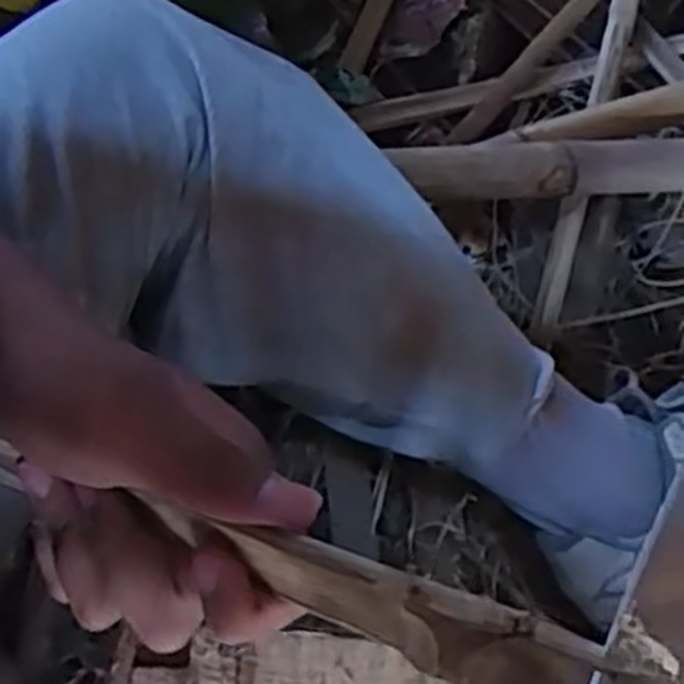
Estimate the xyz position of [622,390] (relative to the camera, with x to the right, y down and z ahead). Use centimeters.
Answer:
(19.0, 3.2, 65.8)

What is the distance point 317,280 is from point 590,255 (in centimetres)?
30.2

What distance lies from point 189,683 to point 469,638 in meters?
0.11

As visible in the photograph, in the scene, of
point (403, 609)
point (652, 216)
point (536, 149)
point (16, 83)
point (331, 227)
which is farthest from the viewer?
point (652, 216)

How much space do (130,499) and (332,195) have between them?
0.33m

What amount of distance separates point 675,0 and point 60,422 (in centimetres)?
80.1

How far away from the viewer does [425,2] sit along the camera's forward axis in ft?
2.75

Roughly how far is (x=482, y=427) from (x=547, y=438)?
0.04 m

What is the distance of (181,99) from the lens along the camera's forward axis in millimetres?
531

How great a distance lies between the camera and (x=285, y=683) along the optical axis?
310 mm

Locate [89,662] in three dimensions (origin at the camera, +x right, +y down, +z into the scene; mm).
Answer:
(-174, 218, 656)

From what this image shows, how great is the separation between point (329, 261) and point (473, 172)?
0.18m

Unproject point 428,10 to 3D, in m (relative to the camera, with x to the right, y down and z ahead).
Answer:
(0.079, -0.302, 0.833)

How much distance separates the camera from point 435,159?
0.70 metres

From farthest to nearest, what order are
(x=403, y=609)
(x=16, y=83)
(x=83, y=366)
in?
(x=16, y=83) → (x=83, y=366) → (x=403, y=609)

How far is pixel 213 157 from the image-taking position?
1.772ft

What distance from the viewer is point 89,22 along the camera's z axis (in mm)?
532

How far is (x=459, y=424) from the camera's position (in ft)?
2.01

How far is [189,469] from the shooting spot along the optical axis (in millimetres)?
266

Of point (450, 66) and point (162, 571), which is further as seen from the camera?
point (450, 66)

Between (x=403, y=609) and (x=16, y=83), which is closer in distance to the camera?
(x=403, y=609)

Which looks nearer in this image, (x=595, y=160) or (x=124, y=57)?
(x=124, y=57)

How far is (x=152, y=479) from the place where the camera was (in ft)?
0.87
